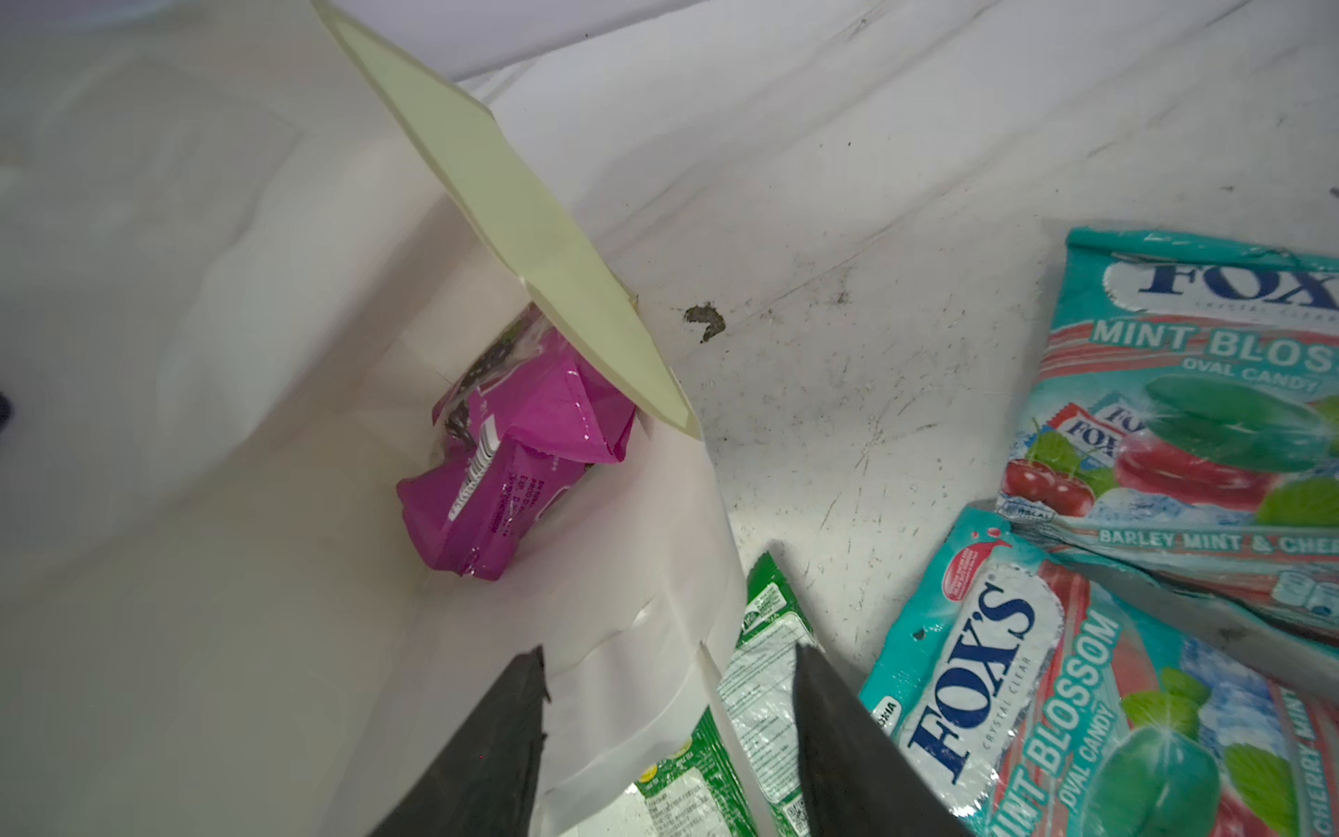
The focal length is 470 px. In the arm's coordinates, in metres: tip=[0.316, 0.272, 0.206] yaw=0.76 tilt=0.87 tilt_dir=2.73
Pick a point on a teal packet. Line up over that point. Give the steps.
Teal packet: at (1067, 716)
Going straight down, the gripper lands at: (800, 615)
Offset right in the image ≈ 0.100 m
Offset up in the image ≈ -0.029 m
Image right, in the arm's axes = (cos(yaw), sin(yaw)) = (cos(0.76), sin(0.76)) = (0.725, 0.689)
Image up, in the arm's axes = (-sin(yaw), cos(yaw)) = (-0.689, 0.725)
Move = offset right × image right + offset up × image up = 0.100 × (0.725, 0.689) + (-0.029) × (-0.689, 0.725) = (0.092, 0.048) m
Goal = tip + move = (0.316, 0.272) + (0.092, 0.048) = (0.408, 0.320) m
Distance to move = √(0.092² + 0.048²) = 0.104 m
Lined up to begin with (within 0.02 m)? 0.104 ≥ 0.02, so no
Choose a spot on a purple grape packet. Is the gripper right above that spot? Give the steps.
Purple grape packet: at (532, 420)
Going straight down, the gripper lands at: (800, 615)
Offset right in the image ≈ -0.090 m
Offset up in the image ≈ 0.078 m
Image right, in the arm's axes = (cos(yaw), sin(yaw)) = (cos(0.76), sin(0.76)) = (0.725, 0.689)
Image up, in the arm's axes = (-sin(yaw), cos(yaw)) = (-0.689, 0.725)
Move = offset right × image right + offset up × image up = -0.090 × (0.725, 0.689) + 0.078 × (-0.689, 0.725) = (-0.119, -0.005) m
Goal = tip + move = (0.316, 0.272) + (-0.119, -0.005) = (0.197, 0.267) m
Distance to move = √((-0.119)² + (-0.005)²) = 0.119 m
Lined up (within 0.02 m)? 0.119 ≥ 0.02, so no
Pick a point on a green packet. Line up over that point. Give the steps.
Green packet: at (690, 789)
Going straight down, the gripper lands at: (800, 615)
Offset right in the image ≈ -0.055 m
Offset up in the image ≈ -0.074 m
Image right, in the arm's axes = (cos(yaw), sin(yaw)) = (cos(0.76), sin(0.76)) = (0.725, 0.689)
Image up, in the arm's axes = (-sin(yaw), cos(yaw)) = (-0.689, 0.725)
Move = offset right × image right + offset up × image up = -0.055 × (0.725, 0.689) + (-0.074) × (-0.689, 0.725) = (0.011, -0.092) m
Goal = tip + move = (0.316, 0.272) + (0.011, -0.092) = (0.327, 0.180) m
Distance to move = √(0.011² + (-0.092)²) = 0.093 m
Lined up to begin with (within 0.02 m)? 0.093 ≥ 0.02, so no
